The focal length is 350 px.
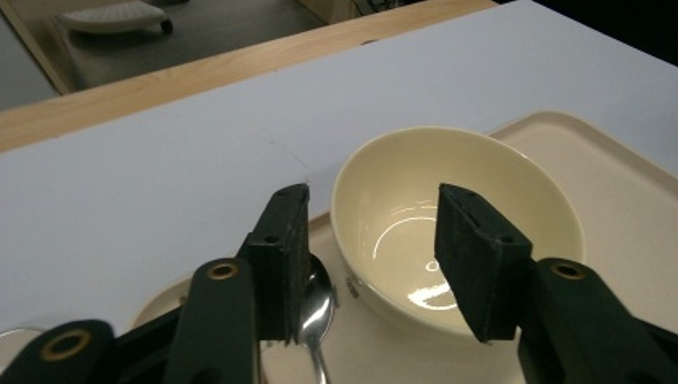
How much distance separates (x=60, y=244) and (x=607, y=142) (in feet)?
1.36

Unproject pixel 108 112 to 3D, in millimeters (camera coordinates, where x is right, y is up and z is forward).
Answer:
(-226, 78, 341)

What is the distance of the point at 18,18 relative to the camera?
0.98 m

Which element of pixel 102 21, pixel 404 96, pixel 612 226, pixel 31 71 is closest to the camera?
pixel 612 226

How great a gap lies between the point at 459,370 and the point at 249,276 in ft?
0.53

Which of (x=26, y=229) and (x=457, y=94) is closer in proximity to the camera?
(x=26, y=229)

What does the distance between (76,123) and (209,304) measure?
36.2cm

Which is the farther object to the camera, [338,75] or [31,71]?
[31,71]

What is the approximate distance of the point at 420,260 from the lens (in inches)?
8.79

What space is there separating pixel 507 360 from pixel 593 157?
20.0 centimetres

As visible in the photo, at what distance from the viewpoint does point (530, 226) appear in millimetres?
190

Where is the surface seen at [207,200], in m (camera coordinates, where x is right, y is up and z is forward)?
(-0.094, -0.006, 0.250)

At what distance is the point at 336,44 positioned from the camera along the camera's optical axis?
0.44 m

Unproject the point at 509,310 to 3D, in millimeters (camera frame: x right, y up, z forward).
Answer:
(36, -25, 73)

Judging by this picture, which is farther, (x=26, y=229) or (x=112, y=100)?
(x=112, y=100)

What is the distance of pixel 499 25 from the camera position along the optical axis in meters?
0.44

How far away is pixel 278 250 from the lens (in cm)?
7.2

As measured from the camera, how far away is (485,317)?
0.07m

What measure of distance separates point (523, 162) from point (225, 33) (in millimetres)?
1696

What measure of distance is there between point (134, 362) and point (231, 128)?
0.26 m

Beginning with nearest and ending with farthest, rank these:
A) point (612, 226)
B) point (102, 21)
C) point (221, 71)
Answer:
point (612, 226)
point (221, 71)
point (102, 21)

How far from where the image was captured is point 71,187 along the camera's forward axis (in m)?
0.25

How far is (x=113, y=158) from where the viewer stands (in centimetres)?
27.3
